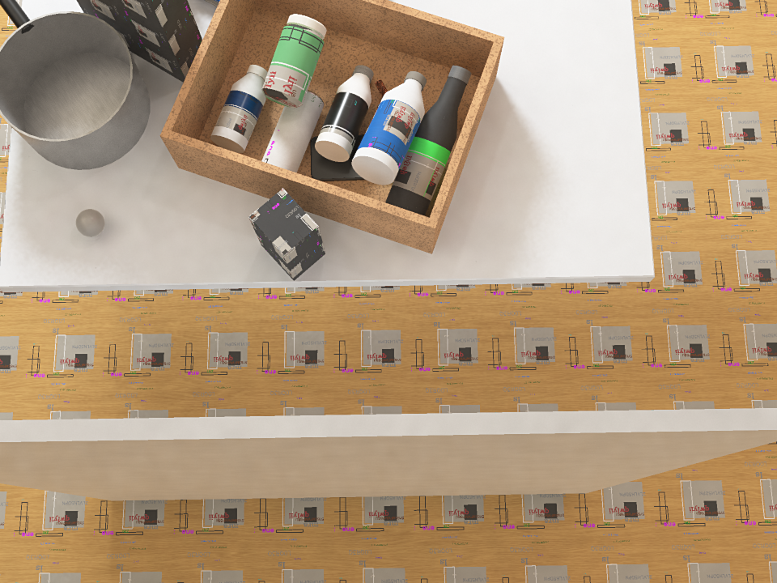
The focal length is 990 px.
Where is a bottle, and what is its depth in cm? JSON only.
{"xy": [346, 116], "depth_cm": 142.8}
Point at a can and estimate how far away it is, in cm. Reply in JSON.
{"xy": [294, 134], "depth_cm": 143.0}
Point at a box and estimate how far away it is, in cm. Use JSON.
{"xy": [288, 234], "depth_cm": 131.4}
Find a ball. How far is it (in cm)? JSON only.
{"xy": [90, 223], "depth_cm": 141.6}
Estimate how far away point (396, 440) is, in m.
0.94
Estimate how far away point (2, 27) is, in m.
2.30
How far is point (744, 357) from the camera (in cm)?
209.5
